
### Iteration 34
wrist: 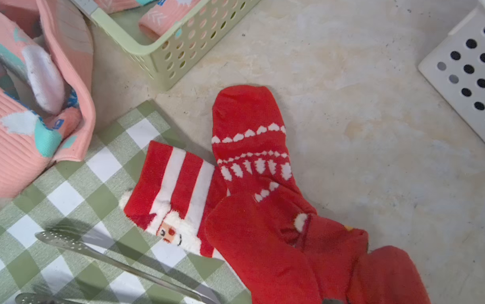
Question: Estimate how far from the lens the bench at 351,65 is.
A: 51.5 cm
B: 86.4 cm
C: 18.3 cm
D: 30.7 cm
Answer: D

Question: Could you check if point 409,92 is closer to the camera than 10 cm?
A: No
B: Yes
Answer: A


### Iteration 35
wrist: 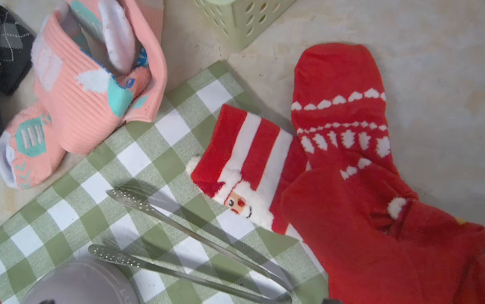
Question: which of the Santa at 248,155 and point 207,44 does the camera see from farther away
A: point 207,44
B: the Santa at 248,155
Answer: A


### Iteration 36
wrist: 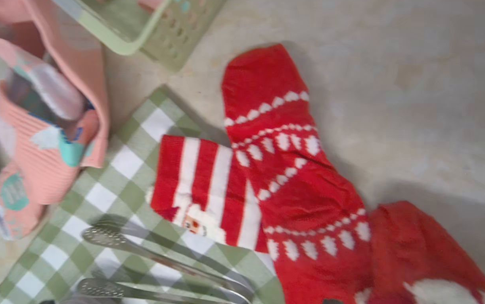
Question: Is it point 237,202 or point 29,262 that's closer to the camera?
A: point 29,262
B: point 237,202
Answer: B

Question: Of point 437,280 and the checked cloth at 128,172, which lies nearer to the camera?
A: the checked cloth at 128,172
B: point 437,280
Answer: B

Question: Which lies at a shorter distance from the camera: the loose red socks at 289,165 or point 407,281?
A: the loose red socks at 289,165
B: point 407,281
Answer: B


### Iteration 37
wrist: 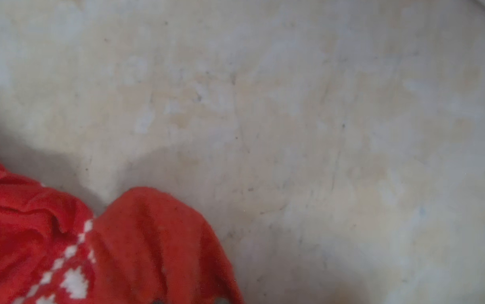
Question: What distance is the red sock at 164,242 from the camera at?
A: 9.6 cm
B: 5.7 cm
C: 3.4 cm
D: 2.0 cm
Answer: A

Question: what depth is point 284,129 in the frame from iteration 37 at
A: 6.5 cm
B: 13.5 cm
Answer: B


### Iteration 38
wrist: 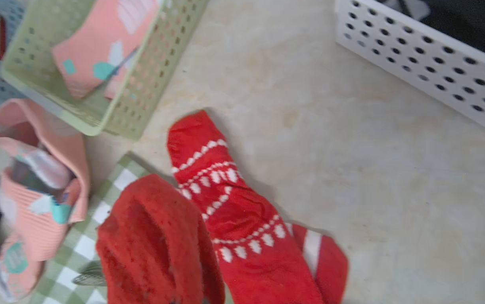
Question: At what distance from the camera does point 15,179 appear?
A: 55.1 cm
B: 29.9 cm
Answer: B

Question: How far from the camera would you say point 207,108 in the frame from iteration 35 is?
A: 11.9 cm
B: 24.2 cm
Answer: B

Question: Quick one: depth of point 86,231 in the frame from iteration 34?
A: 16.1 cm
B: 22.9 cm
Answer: B


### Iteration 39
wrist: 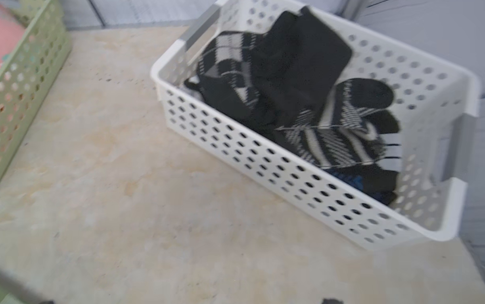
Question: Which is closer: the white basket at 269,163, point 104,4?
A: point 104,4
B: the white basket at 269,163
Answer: B

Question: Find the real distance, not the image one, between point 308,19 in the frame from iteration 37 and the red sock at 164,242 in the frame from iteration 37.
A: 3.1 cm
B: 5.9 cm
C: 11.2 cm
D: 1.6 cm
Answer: C

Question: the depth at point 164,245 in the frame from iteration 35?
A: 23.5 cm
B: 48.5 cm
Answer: A

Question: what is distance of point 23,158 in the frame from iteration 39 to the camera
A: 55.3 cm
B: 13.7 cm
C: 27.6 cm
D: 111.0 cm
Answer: C

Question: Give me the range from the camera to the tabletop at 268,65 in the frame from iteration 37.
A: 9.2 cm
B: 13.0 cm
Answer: B

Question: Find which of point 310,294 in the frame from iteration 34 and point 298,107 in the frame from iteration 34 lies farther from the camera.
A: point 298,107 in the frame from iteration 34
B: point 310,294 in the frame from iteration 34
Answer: A

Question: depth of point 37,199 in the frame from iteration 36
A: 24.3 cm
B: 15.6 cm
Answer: A

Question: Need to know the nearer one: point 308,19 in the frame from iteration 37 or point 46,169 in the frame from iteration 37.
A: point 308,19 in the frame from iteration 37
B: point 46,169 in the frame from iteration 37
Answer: B

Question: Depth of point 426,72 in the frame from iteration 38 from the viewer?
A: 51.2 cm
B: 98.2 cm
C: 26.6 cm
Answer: C

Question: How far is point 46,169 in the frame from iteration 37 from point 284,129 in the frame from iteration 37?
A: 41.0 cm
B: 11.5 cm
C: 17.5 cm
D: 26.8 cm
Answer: B

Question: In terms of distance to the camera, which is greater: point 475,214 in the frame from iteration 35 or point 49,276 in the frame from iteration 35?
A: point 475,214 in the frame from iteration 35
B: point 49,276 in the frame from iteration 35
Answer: A

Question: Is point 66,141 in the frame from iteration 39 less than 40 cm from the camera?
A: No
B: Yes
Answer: B

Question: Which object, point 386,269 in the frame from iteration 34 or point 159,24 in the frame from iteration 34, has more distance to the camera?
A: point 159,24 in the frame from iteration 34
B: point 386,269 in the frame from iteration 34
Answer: A

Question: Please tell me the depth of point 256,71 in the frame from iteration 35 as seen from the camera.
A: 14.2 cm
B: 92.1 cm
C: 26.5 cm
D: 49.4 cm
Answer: C

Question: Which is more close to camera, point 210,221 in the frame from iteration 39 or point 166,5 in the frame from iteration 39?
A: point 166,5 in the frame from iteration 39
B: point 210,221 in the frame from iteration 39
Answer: B

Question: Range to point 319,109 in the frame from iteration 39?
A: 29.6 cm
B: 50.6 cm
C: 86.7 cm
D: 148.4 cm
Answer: A

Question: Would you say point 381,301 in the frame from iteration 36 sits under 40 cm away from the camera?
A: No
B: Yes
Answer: B

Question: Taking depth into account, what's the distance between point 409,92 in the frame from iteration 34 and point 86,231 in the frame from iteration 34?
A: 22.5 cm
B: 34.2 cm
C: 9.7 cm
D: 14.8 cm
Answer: B

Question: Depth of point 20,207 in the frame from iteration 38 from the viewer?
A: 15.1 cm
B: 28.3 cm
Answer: B

